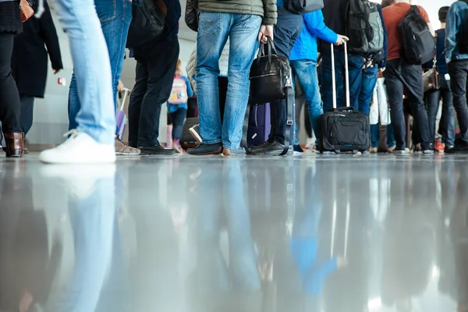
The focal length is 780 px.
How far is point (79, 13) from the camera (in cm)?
350.3
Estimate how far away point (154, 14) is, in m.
5.081
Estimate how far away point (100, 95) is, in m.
3.527
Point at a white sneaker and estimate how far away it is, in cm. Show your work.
Location: (79, 150)
Endpoints: (40, 153), (115, 150)
Apparent size = sqrt((115 - 40)**2 + (153 - 150)**2) = 75 px
Physical size ~ 32.7 cm
Depth = focal length * physical size / apparent size = 780 * 32.7 / 75 = 340.1 cm
